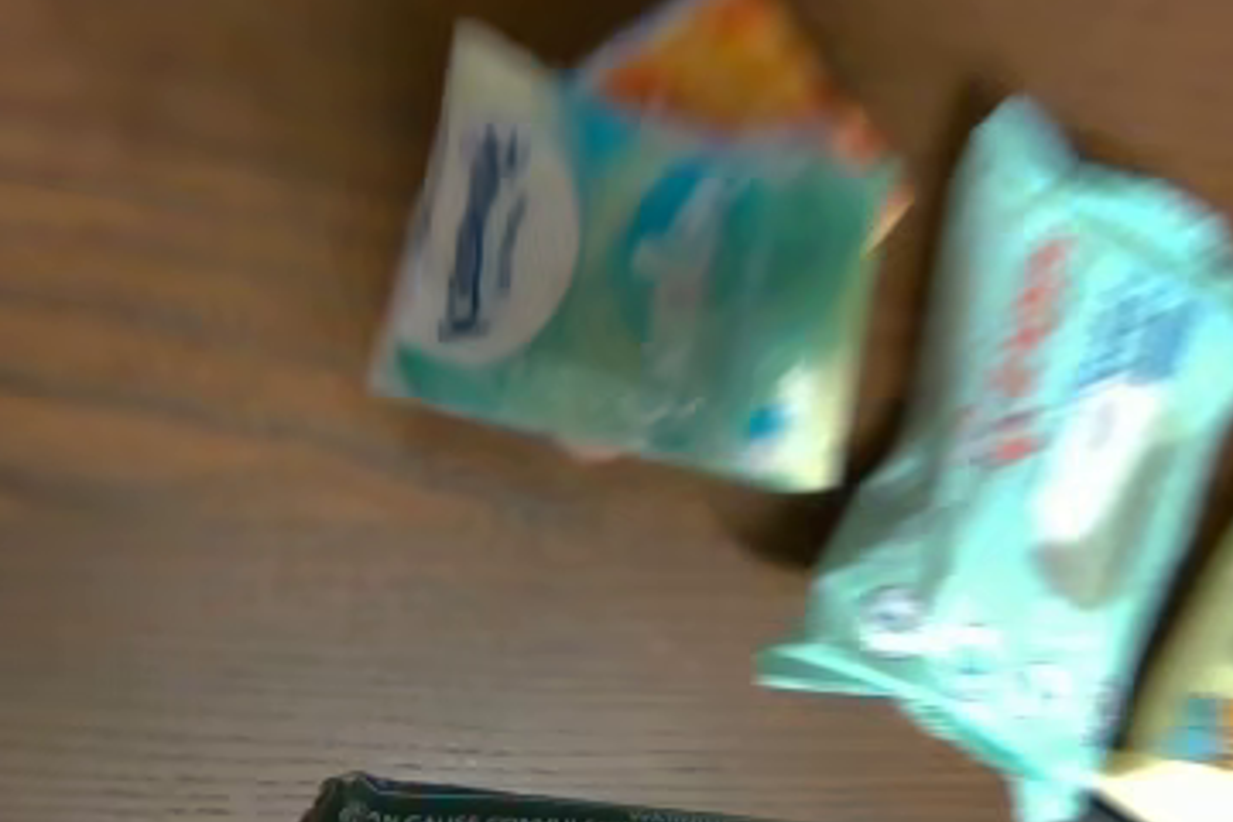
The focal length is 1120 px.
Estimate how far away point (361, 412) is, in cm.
21.2
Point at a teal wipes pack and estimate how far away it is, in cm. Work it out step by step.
Location: (1107, 337)
Endpoints: (916, 718), (1156, 184)
Size in pixels = √((1156 - 916)² + (718 - 184)²) = 585 px
True size ≈ 10.8 cm
Depth = focal length · true size / size in pixels = 1120 · 10.8 / 585 = 20.7 cm
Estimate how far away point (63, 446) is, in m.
0.20
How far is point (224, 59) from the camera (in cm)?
19.8
